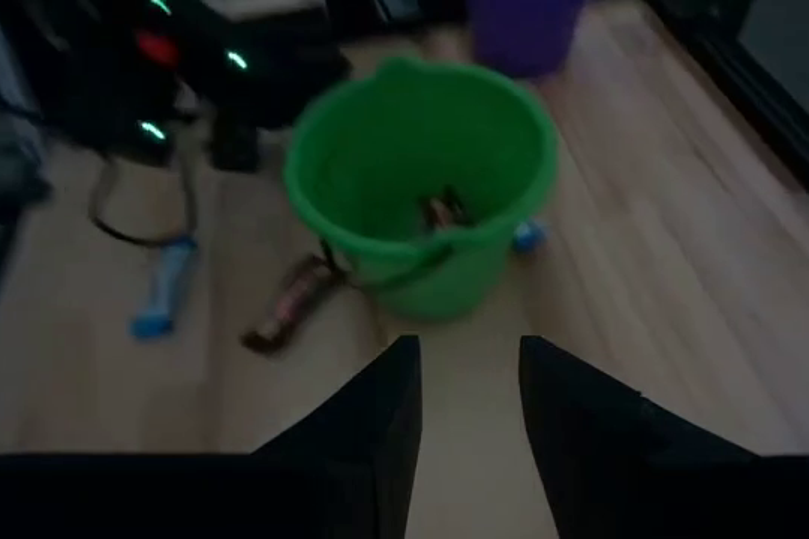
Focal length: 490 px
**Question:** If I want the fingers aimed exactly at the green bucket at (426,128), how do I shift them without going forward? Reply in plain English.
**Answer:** Getting the TCP in line with the green bucket at (426,128) takes 12 millimeters to the left and 26 millimeters up.

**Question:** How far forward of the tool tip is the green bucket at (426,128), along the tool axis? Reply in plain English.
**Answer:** Only counting the approach direction, the green bucket at (426,128) is forward of the fingertip plane by 319 millimeters.

